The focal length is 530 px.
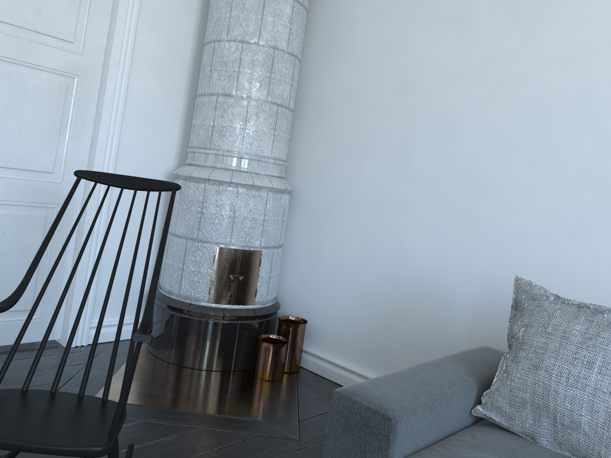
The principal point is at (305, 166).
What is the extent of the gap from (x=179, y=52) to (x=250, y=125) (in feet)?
2.48

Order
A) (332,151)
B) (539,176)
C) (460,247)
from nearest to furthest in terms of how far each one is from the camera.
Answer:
(539,176) → (460,247) → (332,151)

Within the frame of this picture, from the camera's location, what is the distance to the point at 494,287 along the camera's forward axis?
7.90 feet

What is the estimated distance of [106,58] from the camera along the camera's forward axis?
9.77 ft

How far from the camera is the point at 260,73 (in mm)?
2981

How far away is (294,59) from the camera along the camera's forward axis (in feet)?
10.3

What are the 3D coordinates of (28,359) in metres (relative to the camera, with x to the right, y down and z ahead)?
(-1.39, 0.97, 2.64)

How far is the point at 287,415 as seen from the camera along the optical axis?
2412 millimetres

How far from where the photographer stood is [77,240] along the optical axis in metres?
2.94

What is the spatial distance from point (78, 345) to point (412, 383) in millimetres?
2076

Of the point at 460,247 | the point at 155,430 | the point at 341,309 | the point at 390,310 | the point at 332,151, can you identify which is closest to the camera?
the point at 155,430

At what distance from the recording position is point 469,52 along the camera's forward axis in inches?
104

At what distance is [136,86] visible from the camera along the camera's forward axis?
310 centimetres

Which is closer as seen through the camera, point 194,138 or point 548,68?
point 548,68

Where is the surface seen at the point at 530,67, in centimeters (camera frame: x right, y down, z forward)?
(104, -46, 242)

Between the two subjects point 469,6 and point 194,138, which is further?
point 194,138

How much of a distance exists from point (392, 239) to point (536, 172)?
815 mm

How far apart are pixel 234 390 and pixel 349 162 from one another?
1.37 metres

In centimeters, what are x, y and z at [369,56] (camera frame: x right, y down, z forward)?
(37, -64, 306)

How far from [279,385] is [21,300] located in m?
1.43

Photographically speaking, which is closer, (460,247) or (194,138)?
(460,247)

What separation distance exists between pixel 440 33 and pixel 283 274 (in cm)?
171

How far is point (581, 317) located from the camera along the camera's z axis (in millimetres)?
1645
